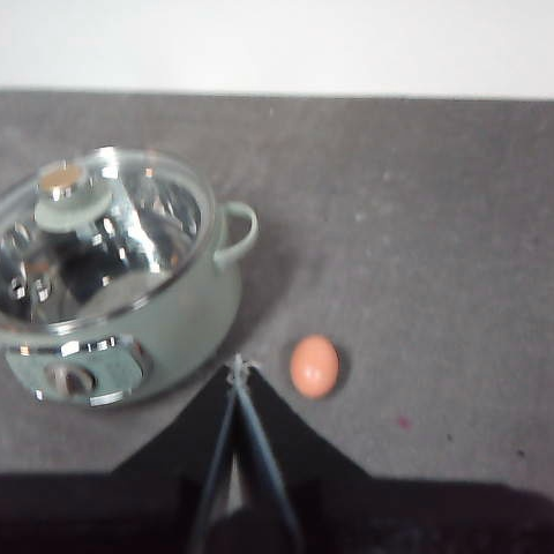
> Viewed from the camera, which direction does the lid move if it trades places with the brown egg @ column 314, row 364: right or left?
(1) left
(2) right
2
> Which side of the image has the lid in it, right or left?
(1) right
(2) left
2
